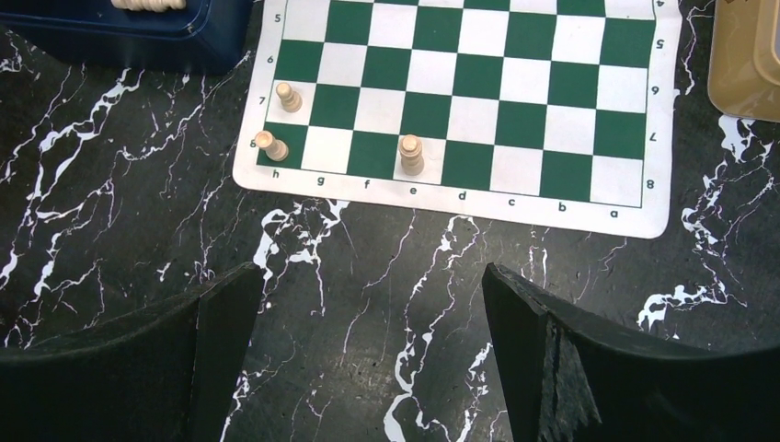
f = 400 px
How far is the blue tray near (x=188, y=40) from where the fingertips are (inches)? Leave out the unit. -> 9.8
How far is the small cream pawn near (x=271, y=145) beyond where the jaws currently end, along the gripper axis (inches)? Leave out the unit. -> 6.0
need to line the fingers up with the small cream pawn near (x=271, y=145), which way, left or right? -> left
